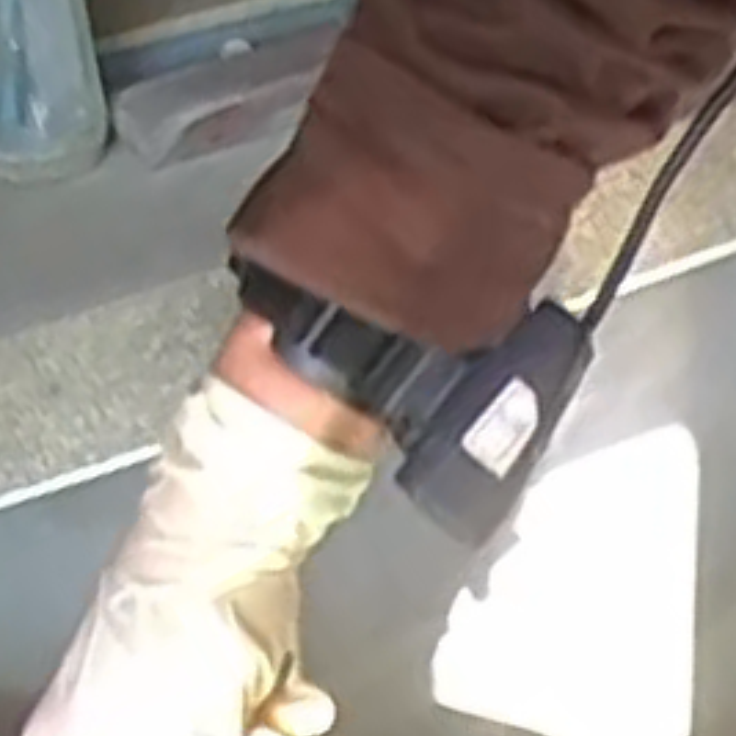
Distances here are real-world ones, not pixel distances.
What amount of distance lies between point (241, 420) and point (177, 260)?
373 millimetres

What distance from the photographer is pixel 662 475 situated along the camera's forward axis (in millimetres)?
1039

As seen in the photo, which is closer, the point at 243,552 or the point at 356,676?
the point at 243,552

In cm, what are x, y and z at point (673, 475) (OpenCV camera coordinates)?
(18.4, 6.5, 104.6)

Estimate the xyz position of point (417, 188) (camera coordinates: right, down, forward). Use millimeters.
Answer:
(13, -46, 447)

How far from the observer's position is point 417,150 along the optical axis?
0.444 m

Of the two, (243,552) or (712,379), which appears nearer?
(243,552)

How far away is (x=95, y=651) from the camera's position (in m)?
0.481

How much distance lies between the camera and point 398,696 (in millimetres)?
1015

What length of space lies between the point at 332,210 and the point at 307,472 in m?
0.077

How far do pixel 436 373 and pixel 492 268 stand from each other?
0.121 ft

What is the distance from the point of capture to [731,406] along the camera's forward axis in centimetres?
103.9

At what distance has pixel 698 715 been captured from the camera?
3.829 ft

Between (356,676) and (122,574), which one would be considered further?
(356,676)

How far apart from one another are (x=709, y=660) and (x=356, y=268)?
76.5 cm

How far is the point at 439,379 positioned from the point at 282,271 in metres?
0.057

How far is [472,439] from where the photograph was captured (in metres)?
0.480

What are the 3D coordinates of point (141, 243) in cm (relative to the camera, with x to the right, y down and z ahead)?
(-10.9, -5.9, 83.2)

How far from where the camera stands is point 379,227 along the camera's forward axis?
44.7cm

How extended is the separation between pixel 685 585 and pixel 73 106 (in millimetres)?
508

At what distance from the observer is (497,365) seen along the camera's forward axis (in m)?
0.483
